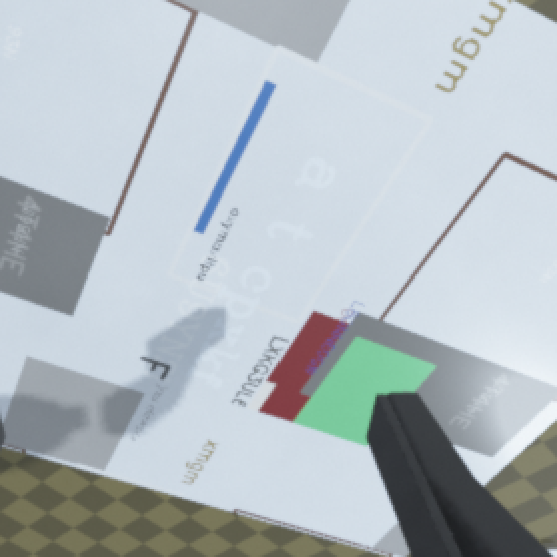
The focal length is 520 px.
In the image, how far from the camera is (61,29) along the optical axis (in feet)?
0.401

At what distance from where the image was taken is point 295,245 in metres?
0.167

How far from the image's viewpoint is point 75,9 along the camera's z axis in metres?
0.120

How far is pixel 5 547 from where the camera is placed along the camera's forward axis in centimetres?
23.1
